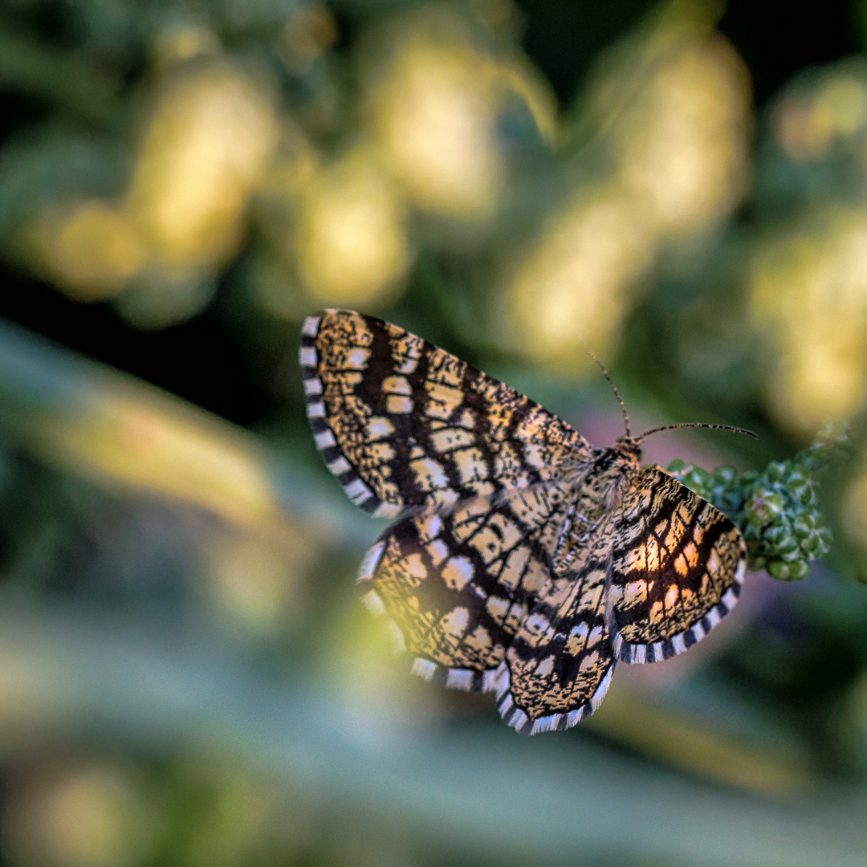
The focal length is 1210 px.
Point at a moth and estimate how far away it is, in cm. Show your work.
Location: (508, 528)
Endpoints: (301, 356), (668, 657)
Span in the image = √((668 - 301)² + (657 - 356)²) = 475 px
Real span ≈ 2.6 cm
Distance from the camera = focal length × real span / span in the image = 1210 × 2.6 / 475 = 6.6 cm
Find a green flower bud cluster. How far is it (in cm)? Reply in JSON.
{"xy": [773, 506], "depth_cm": 5.5}
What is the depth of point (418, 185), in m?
0.10
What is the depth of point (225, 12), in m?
0.10
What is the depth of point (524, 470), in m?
0.07
